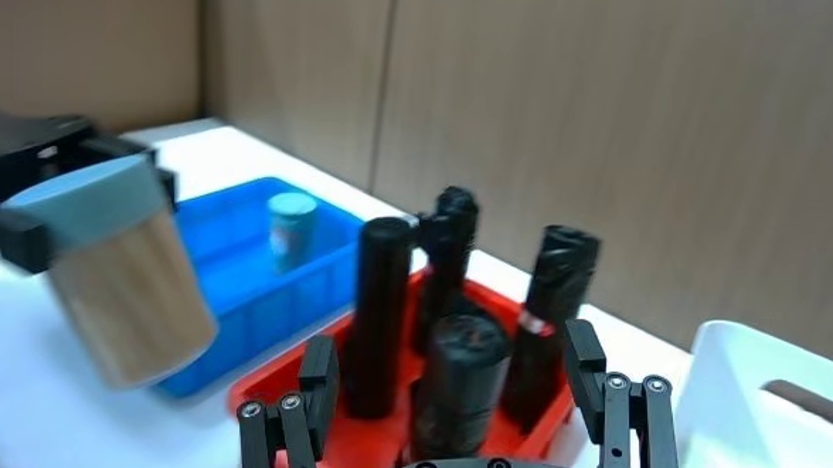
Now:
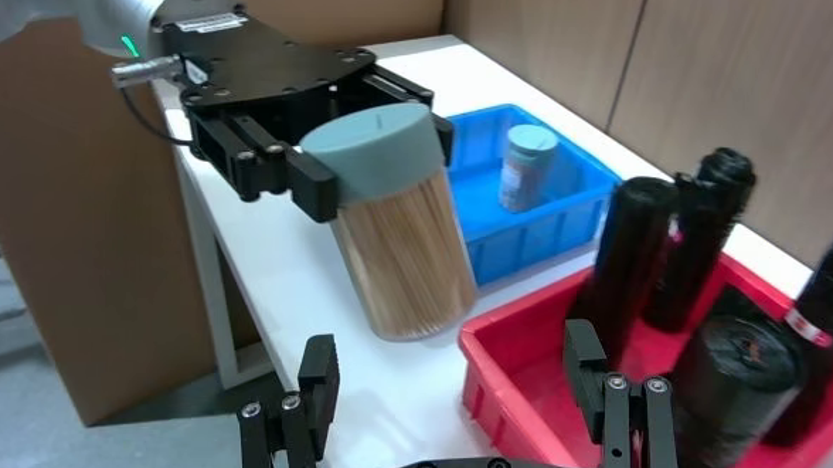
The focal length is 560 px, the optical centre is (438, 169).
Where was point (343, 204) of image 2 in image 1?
[58, 254]
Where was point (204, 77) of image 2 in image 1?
out of view
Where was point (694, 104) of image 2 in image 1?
[438, 158]
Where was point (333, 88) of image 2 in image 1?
[47, 153]
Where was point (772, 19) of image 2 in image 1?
[483, 82]
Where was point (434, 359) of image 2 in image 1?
[210, 438]
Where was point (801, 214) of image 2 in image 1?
[532, 239]
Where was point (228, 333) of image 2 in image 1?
out of view
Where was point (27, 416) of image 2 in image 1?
out of view
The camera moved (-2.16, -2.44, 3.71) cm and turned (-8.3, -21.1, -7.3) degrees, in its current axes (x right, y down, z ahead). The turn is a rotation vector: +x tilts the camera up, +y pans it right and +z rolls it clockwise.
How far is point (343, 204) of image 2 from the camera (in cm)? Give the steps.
Same point in image 1: (58, 254)
Lens distortion: small
Corrected for the turn = (58, 254) rotated by (8.3, 21.1, 7.3) degrees = (308, 136)
Disparity in y = 136 - 204 = -68 px
Pixels from centre = 136 - 169 = -33 px
Depth = (focal length × move down - pixels from centre × move ahead) / disparity = (560 × (-2.44) - (-33) × 3.71) / (-68) = (-1366.4 - (-122.43)) / (-68) = -1243.97 / (-68) = 18.3 cm
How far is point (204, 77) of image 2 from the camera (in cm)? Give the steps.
Same point in image 1: out of view, so can't triangulate
Estimated depth ≈ 24.3 cm
